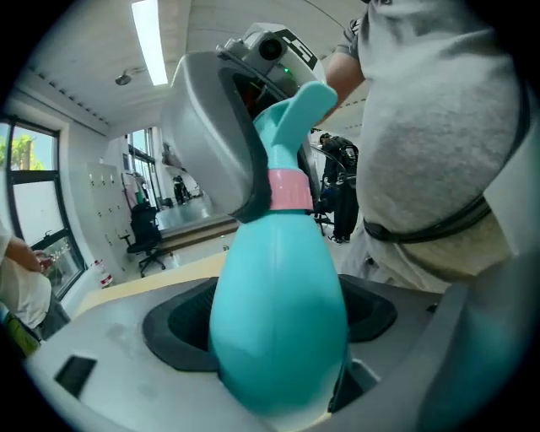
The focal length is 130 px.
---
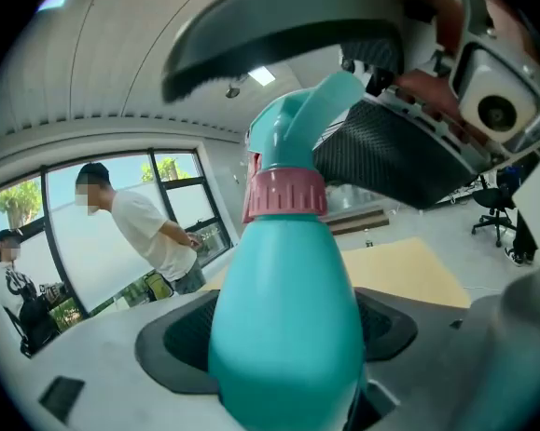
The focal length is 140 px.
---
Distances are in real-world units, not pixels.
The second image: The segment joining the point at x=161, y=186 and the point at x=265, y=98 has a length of 2.5 meters.
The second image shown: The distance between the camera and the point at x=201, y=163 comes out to 2.7 meters.
